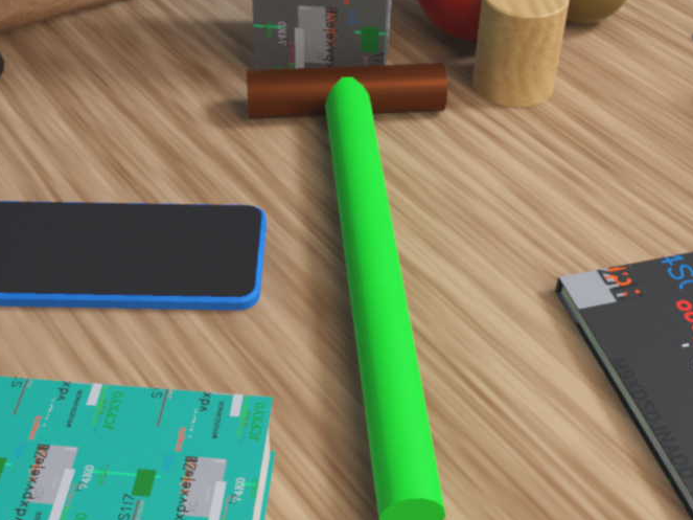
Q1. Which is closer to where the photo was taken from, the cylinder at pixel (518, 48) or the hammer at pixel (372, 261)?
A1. hammer

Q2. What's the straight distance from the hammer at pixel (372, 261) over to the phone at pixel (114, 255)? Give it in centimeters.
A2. 12.4

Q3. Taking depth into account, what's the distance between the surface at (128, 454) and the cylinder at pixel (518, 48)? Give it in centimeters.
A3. 32.4

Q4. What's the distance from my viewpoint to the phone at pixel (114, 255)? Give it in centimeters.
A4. 51.4

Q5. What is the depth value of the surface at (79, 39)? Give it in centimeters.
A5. 66.9

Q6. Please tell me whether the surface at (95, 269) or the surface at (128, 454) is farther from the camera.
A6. surface at (95, 269)

